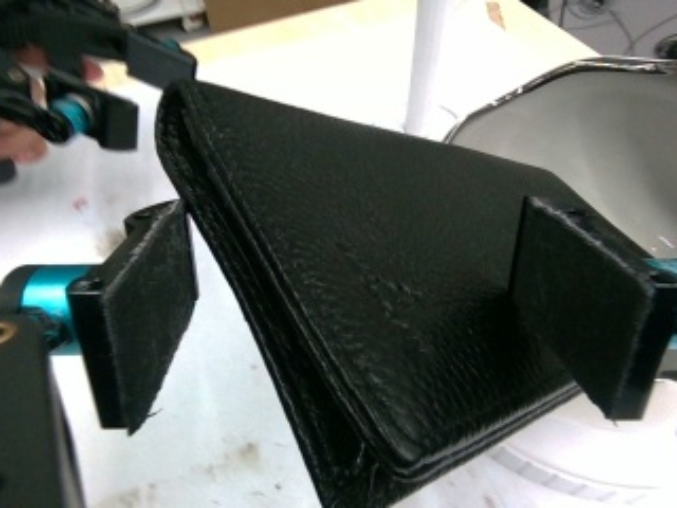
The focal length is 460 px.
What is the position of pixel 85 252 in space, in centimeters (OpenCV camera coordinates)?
(-15.0, -0.1, 26.5)

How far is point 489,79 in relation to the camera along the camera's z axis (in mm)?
356

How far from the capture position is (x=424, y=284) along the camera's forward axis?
10.3cm

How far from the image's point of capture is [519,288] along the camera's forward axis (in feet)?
0.355

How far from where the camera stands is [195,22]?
1781 millimetres

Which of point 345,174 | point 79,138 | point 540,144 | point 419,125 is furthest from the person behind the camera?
point 79,138

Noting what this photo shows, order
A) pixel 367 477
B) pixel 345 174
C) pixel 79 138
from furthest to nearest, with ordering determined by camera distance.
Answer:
pixel 79 138, pixel 345 174, pixel 367 477

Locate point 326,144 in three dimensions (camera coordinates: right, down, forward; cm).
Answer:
(-0.4, -3.3, 14.1)

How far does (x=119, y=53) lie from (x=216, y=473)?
216mm

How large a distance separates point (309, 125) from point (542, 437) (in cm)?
14.9

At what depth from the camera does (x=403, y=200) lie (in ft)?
0.447

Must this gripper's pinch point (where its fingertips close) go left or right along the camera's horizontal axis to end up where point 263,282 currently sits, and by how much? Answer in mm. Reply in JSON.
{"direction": "left", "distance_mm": 19}

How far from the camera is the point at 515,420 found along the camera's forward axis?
0.091 meters

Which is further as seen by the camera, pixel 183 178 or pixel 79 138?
pixel 79 138

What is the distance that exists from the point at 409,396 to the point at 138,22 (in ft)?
6.621

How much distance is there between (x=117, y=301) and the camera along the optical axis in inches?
2.89

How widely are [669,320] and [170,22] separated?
6.963 feet

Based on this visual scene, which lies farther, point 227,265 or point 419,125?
point 419,125

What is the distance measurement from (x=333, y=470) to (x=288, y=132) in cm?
9.2

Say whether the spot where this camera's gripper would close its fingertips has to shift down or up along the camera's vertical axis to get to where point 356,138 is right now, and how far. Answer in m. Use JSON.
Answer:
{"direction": "up", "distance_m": 0.046}

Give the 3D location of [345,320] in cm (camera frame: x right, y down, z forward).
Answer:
(0.1, 1.3, 8.8)

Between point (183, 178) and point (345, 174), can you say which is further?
point (345, 174)

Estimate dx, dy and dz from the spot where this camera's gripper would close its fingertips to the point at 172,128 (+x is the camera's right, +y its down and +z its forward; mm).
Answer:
(-47, -40, 7)

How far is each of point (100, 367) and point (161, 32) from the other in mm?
2038

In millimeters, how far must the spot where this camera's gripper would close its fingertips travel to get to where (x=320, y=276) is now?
21

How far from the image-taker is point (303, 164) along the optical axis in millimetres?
123

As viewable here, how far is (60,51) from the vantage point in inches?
9.16
